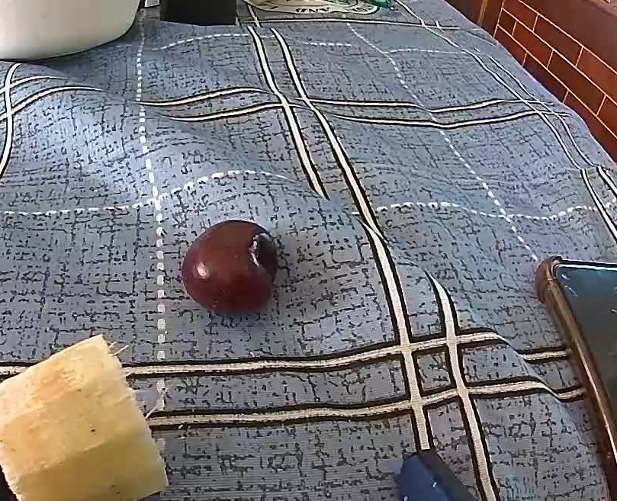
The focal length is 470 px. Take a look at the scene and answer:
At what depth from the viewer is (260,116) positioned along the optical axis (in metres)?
0.21

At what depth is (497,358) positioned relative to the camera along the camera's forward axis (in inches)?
5.10

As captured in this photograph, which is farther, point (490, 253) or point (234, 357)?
point (490, 253)

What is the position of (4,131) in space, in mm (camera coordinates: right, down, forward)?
(-140, -63, 185)

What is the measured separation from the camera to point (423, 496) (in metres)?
0.09

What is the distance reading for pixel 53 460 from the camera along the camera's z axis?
7.0 cm

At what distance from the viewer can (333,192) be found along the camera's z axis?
18.5 cm

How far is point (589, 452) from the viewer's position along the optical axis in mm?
120

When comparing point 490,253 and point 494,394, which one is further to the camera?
point 490,253

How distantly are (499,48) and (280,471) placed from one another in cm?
39.2

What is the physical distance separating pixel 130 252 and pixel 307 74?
0.16m

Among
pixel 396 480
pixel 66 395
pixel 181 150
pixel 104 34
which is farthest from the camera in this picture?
pixel 104 34

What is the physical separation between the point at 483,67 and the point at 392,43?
6.7 cm

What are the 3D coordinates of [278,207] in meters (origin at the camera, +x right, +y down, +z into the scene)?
(-0.009, -0.014, 0.152)

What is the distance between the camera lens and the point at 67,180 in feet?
0.56

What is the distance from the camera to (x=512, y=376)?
0.416 ft

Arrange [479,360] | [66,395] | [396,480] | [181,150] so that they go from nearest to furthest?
[66,395] → [396,480] → [479,360] → [181,150]

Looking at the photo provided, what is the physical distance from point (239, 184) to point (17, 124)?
0.397 feet

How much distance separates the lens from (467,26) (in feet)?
1.27

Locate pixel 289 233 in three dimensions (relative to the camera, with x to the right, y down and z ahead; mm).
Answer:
(-6, -5, 148)

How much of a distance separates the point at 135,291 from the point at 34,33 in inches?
6.94

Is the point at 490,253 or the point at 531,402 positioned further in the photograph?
the point at 490,253

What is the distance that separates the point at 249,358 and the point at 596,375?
0.387 feet
